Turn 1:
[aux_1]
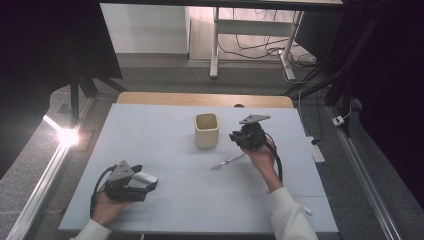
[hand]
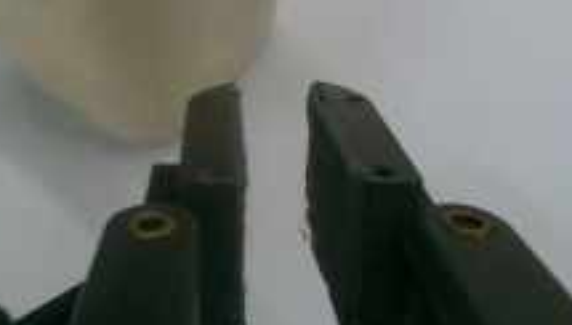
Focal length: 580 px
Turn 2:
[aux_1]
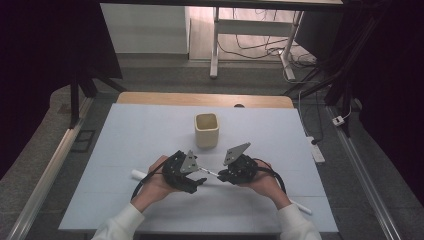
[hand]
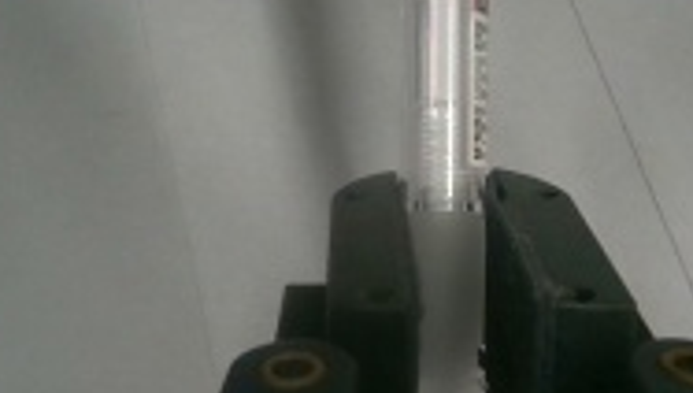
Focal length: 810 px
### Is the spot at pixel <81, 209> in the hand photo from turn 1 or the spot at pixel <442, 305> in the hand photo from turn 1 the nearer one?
Measured from the camera, the closer of the spot at pixel <81, 209> in the hand photo from turn 1 and the spot at pixel <442, 305> in the hand photo from turn 1 is the spot at pixel <442, 305> in the hand photo from turn 1.

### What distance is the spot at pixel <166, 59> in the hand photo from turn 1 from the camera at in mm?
The distance from the camera to the spot at pixel <166, 59> in the hand photo from turn 1 is 148 mm.

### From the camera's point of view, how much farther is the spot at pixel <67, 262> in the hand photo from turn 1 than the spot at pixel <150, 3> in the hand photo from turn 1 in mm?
The additional distance from the camera to the spot at pixel <67, 262> in the hand photo from turn 1, beyond the spot at pixel <150, 3> in the hand photo from turn 1, is 47 mm.

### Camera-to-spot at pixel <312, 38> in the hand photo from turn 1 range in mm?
The camera is separated from the spot at pixel <312, 38> in the hand photo from turn 1 by 217 mm.

